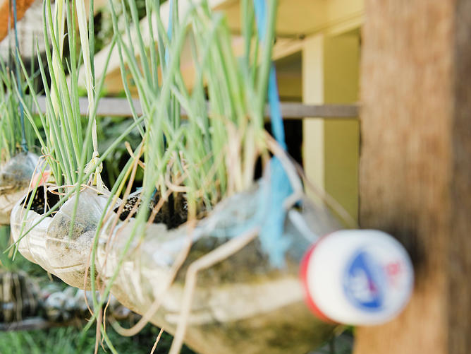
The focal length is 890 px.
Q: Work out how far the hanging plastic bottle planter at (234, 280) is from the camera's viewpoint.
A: 278 mm
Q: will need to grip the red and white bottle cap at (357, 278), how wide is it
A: 29 mm
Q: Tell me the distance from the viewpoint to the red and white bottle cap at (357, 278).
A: 269 mm
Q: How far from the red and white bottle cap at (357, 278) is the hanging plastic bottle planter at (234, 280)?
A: 38 mm
